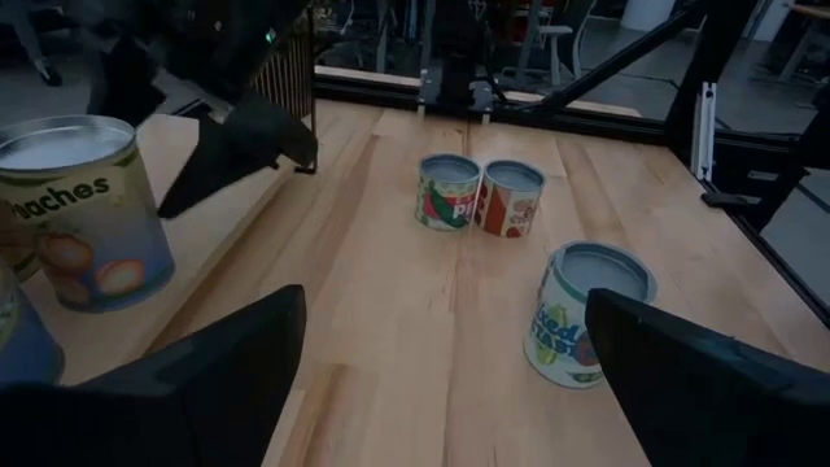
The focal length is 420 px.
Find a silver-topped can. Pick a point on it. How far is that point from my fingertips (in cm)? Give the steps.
Where the fingertips would meet: pixel (456, 311), depth ≈ 11.0 cm
Silver-topped can: pixel (450, 173), depth ≈ 43.2 cm
Forward = object depth - fingertip depth = 43.2 - 11.0 = 32.2 cm
Right of the fingertips ≈ 2.4 cm
Down from the fingertips ≈ -8.5 cm
Total distance = √(forward² + right² + down²) = √(32.2² + 2.4² + (-8.5)²) = 33.4 cm
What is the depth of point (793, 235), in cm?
213.3
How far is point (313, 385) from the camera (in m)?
0.281
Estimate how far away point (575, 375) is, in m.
0.289
